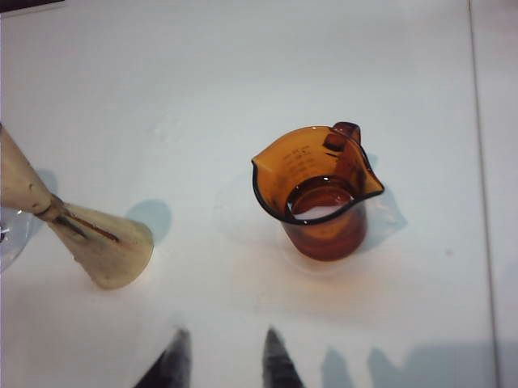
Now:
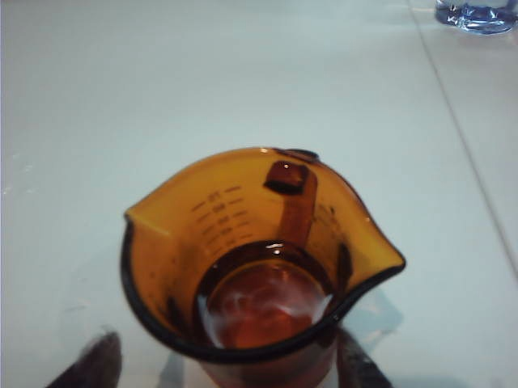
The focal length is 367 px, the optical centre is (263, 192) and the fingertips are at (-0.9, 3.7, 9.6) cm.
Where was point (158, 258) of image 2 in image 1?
[267, 182]
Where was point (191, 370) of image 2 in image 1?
[283, 241]
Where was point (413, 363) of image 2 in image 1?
[407, 246]
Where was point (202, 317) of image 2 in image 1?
[289, 214]
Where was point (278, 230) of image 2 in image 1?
[332, 170]
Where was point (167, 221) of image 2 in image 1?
[272, 164]
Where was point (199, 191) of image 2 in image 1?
[288, 149]
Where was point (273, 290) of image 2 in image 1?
[329, 201]
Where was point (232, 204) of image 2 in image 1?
[305, 155]
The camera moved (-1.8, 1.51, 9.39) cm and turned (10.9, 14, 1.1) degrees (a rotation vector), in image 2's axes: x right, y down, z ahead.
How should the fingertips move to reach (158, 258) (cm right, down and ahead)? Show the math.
Same point in image 1: (267, 182)
Lens distortion: small
With the camera's turn undone = (267, 182) rotated by (-10.9, -14, -1.1) degrees = (175, 254)
Parallax in x = 175 - 158 = 17 px
Pixels from centre = 175 - 263 = -88 px
Depth = (focal length * move right - pixels from centre * move ahead) / parallax = (367 * (-1.8) - (-88) * 9.39) / 17 = (-660.6 - (-826.32)) / 17 = 165.72 / 17 = 9.7 cm
Right of the camera = (x - centre x) * depth / focal length = (158 - 263) * 9.7 / 367 = -2.8 cm
Down from the camera = (y - centre y) * depth / focal length = (258 - 192) * 9.7 / 367 = 1.7 cm
Offset = (right, down, depth) - fingertips = (-2.8, 1.7, 9.7) - (-0.9, 3.7, 9.6) = (-1.9, -2.0, 0.1) cm
Between the fingers? maybe
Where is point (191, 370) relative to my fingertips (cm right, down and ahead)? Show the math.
Same point in image 1: (283, 241)
Lens distortion: small
With the camera's turn undone = (283, 241) rotated by (-10.9, -14, -1.1) degrees = (193, 317)
Parallax in y = 317 - 370 = -53 px
Pixels from centre = 317 - 192 = 125 px
Depth = (focal length * move down - pixels from centre * move ahead) / parallax = (367 * 1.51 - 125 * 9.39) / (-53) = (554.17 - 1173.75) / (-53) = -619.58 / (-53) = 11.7 cm
Right of the camera = (x - centre x) * depth / focal length = (191 - 263) * 11.7 / 367 = -2.3 cm
Down from the camera = (y - centre y) * depth / focal length = (370 - 192) * 11.7 / 367 = 5.7 cm
Offset = (right, down, depth) - fingertips = (-2.3, 5.7, 11.7) - (-0.9, 3.7, 9.6) = (-1.4, 2.0, 2.1) cm
Between the fingers? no
